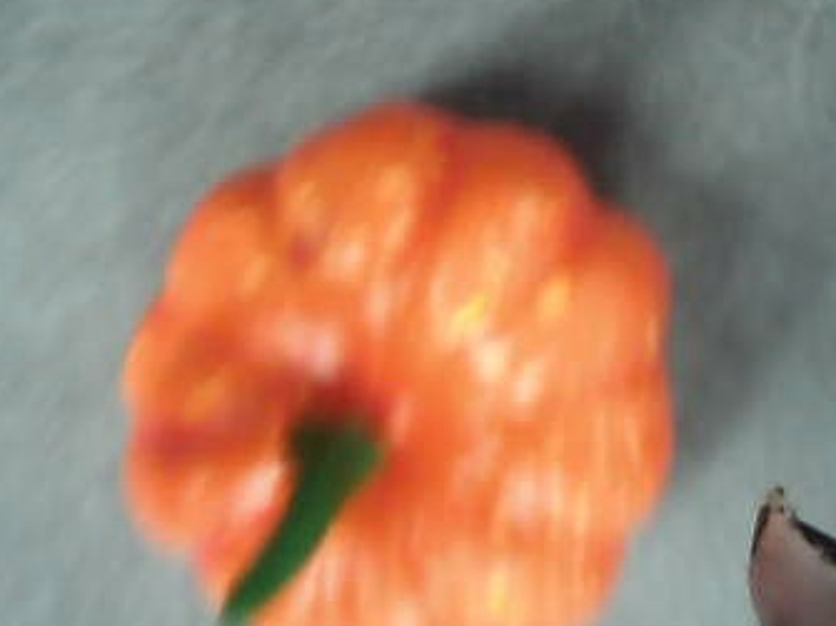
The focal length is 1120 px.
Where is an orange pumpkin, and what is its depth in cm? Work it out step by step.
Pixel: (398, 395)
Edges: (162, 289), (649, 508)
Size in the image = √((649 - 162)² + (508 - 289)²) = 534 px
Actual size ≈ 7.5 cm
Distance = focal length × actual size / size in the image = 1120 × 7.5 / 534 = 15.7 cm
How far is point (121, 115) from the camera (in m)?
0.203
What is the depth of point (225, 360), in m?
0.155
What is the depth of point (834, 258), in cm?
19.0
